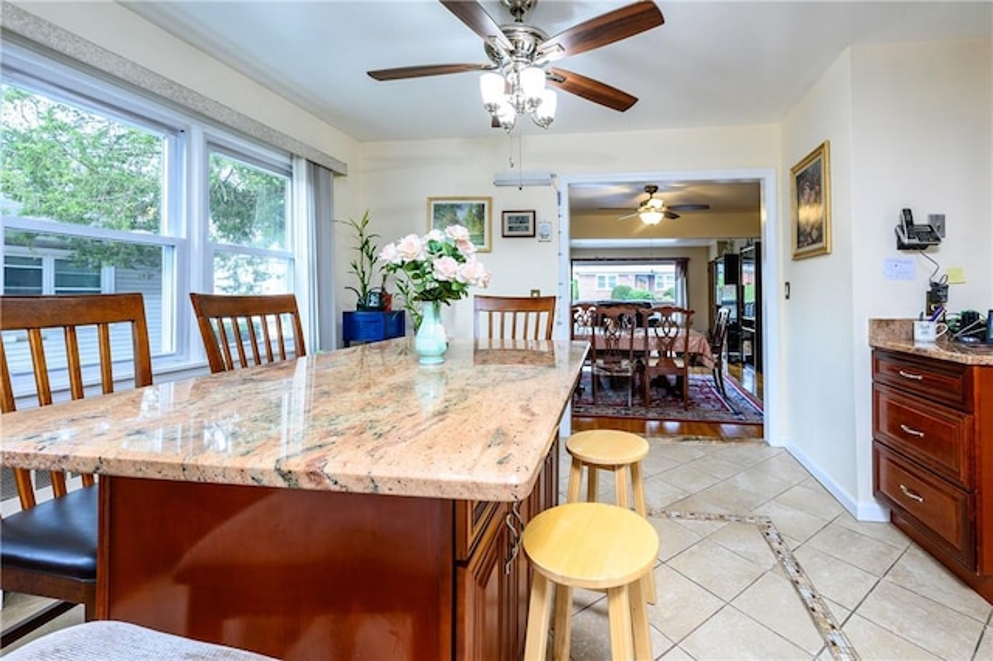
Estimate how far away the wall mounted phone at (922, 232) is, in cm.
210.9
